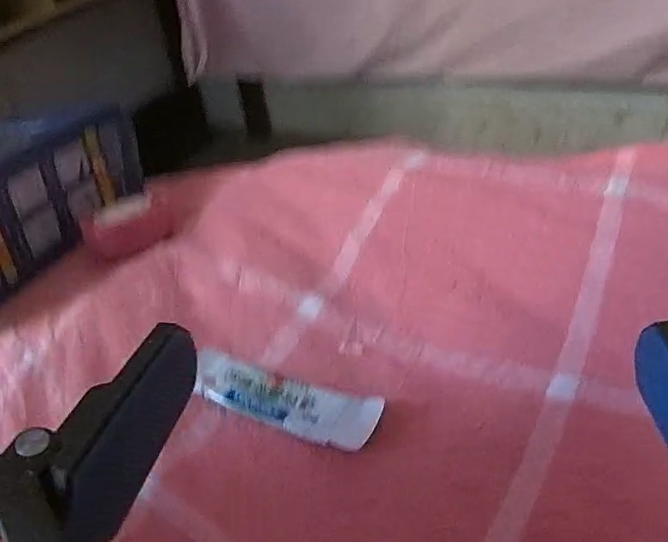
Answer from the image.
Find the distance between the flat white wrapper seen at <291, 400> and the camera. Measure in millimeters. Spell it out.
One hundred seventy-eight millimetres

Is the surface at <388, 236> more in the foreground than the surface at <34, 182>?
Yes

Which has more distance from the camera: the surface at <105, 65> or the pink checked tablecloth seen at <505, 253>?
The surface at <105, 65>

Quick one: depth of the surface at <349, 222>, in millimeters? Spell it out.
Two hundred forty-three millimetres

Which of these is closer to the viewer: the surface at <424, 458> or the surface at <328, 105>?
The surface at <424, 458>

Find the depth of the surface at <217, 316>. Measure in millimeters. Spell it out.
Two hundred sixteen millimetres

